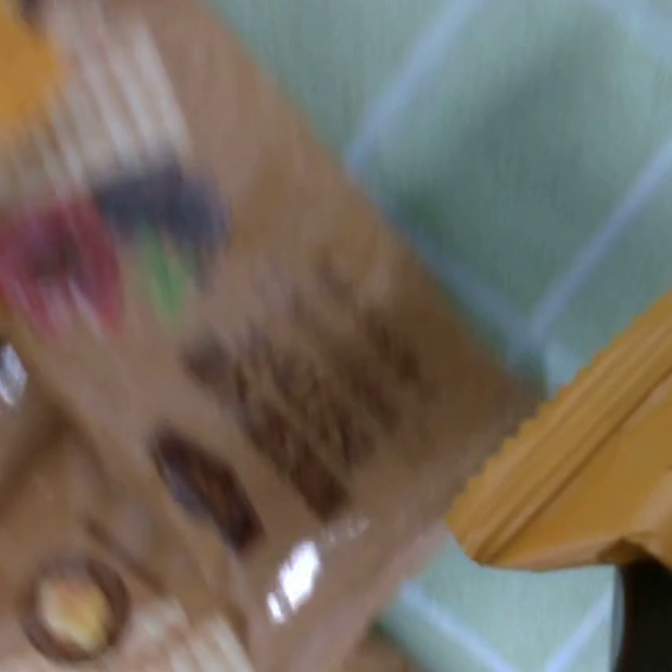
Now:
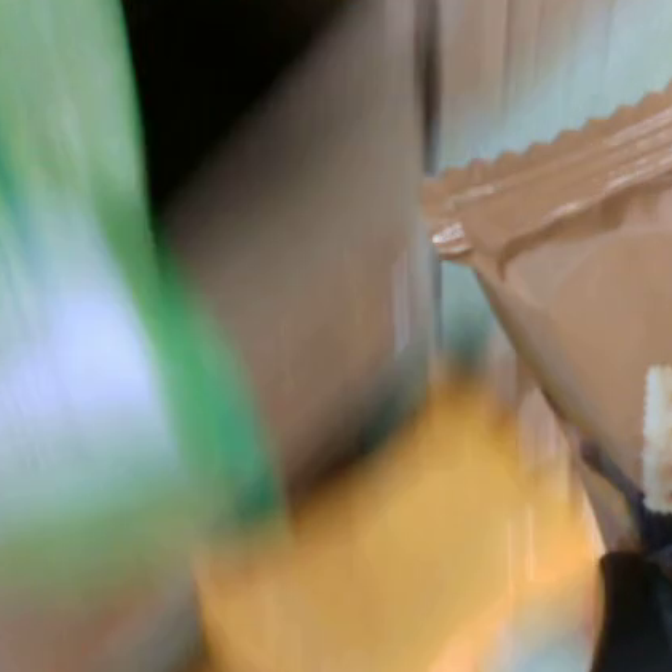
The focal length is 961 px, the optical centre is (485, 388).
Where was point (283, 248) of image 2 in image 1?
out of view
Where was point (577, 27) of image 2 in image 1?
out of view
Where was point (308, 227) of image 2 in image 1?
out of view
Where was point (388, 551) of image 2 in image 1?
out of view
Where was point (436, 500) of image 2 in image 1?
out of view
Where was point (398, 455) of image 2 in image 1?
out of view
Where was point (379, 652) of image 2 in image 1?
out of view
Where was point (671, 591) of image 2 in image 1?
on the gripper
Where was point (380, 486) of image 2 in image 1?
out of view
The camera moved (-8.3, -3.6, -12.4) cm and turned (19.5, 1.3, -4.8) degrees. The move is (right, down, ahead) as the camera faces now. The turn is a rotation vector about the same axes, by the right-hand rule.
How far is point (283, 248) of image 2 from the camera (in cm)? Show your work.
Match in image 1: out of view, so can't triangulate
Depth ≈ 24.7 cm
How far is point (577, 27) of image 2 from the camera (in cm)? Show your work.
Match in image 1: out of view, so can't triangulate
Depth ≈ 31.7 cm
